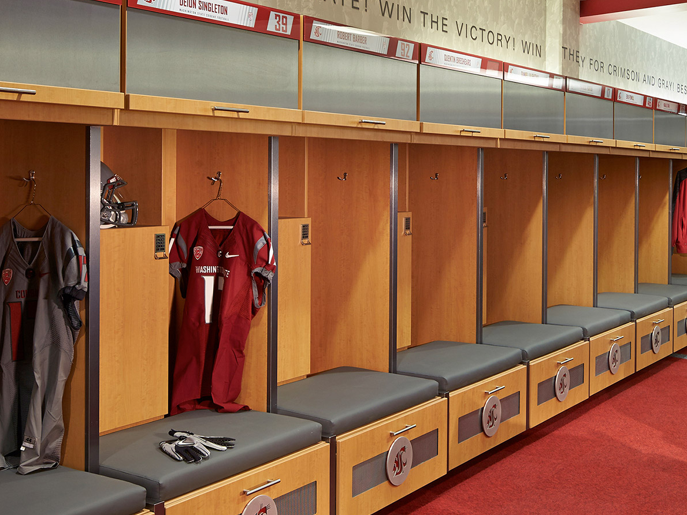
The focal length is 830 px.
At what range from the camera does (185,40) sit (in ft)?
8.66

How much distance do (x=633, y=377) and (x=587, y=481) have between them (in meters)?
2.15

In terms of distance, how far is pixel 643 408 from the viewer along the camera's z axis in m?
4.80

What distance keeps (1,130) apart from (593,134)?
3.45 meters

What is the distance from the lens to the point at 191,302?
3.10 meters

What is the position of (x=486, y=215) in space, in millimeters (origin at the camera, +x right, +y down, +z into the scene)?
(894, -261, 5071)

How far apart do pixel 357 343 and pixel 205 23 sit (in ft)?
5.52

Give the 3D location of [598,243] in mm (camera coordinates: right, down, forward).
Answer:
(1873, -102, 5882)

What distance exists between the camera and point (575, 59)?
19.7 feet

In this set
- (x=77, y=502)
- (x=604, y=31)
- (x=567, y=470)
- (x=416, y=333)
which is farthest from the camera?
(x=604, y=31)

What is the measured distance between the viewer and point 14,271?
2.55 m

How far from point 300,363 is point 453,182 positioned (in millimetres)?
1333

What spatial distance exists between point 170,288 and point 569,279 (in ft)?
10.4

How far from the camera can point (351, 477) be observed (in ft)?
9.90

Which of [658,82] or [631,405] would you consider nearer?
[631,405]

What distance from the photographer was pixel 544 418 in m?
4.27

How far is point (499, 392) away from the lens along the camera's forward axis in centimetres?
387

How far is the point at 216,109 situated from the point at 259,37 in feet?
1.13

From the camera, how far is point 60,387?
2.55 metres

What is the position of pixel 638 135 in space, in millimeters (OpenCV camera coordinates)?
(2055, -846, 5541)

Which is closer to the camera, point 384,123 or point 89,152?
point 89,152

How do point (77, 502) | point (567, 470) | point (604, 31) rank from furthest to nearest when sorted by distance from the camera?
point (604, 31) > point (567, 470) > point (77, 502)

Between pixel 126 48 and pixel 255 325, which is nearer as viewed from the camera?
pixel 126 48
